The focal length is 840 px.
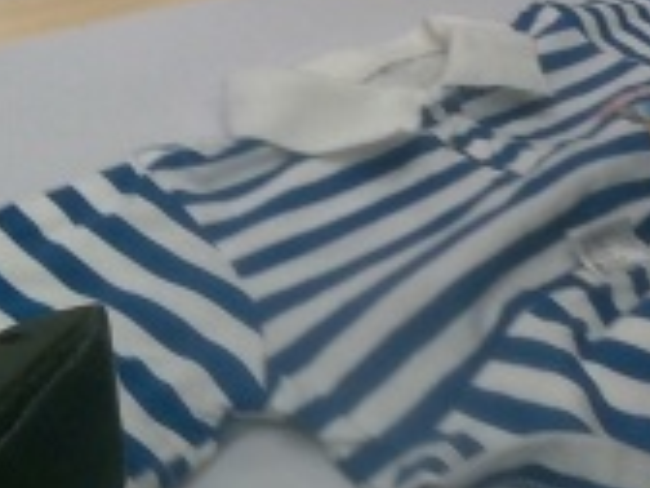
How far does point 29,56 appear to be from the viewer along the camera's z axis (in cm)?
36.1

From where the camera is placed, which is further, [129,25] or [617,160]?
[129,25]

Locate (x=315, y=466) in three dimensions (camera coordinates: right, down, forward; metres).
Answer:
(-0.002, 0.053, 0.200)

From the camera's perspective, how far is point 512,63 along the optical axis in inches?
13.71

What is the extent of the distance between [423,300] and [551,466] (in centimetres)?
7.6

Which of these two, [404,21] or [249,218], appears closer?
[249,218]

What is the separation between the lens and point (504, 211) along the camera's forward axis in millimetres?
279

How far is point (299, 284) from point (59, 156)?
0.107 meters

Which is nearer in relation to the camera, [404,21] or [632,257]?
[632,257]

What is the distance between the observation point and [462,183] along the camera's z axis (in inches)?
11.55

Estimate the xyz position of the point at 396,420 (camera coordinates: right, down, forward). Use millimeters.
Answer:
(19, 45, 211)

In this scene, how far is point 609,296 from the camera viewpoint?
0.249m

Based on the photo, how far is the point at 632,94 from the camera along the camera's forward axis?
13.75 inches

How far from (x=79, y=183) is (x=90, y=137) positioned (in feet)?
0.107

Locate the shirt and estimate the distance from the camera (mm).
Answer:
(404, 288), 251 mm

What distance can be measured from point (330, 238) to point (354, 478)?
0.092 m

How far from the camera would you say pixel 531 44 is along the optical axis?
1.182 ft

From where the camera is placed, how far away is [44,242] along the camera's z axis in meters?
0.263
